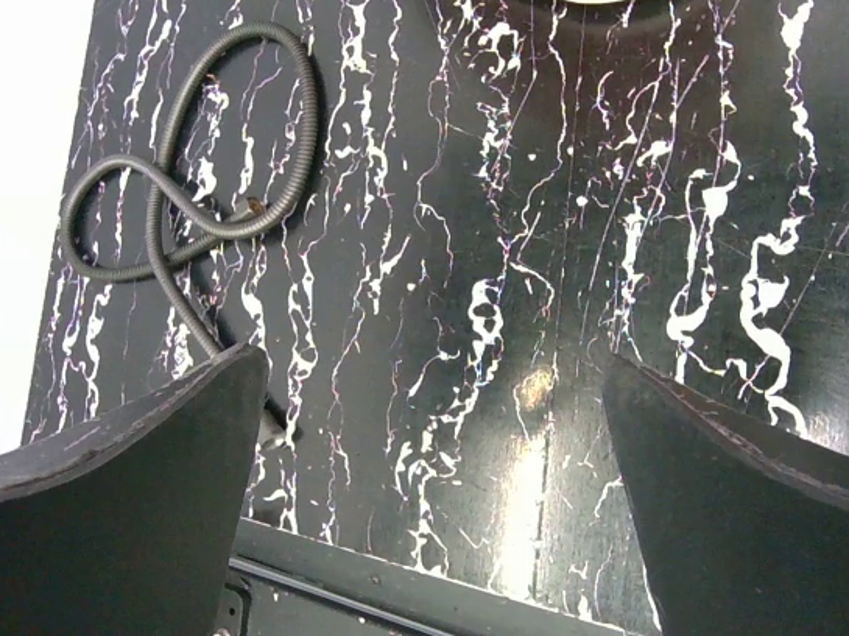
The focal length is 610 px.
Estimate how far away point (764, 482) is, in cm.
7.5
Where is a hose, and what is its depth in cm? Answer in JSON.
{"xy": [253, 219], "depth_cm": 51.7}
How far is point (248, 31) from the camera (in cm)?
56.2
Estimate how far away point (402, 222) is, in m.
0.46
